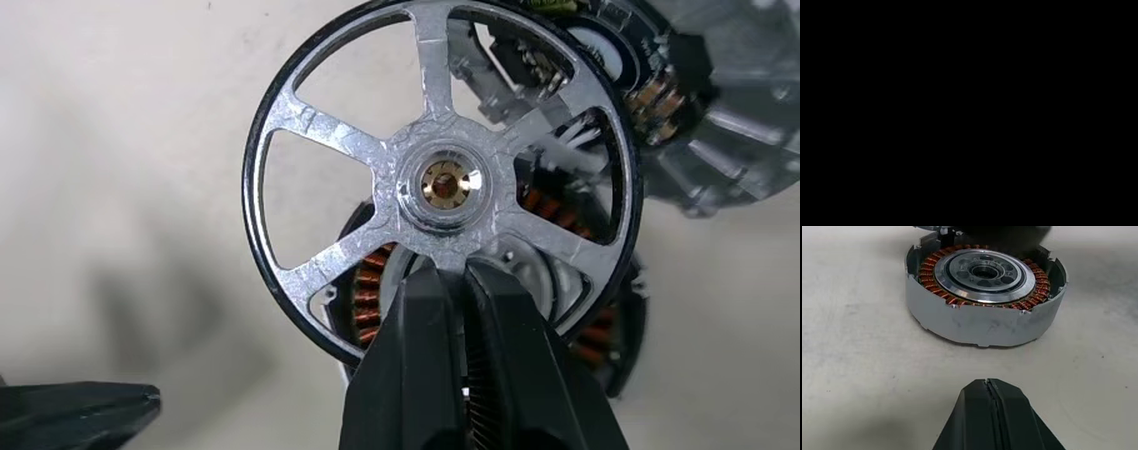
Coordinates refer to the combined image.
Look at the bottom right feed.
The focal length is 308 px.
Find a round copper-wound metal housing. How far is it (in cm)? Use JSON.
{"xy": [984, 293], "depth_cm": 16.3}
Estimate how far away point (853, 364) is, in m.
0.149
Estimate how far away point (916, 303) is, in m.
0.166
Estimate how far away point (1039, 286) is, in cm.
17.5
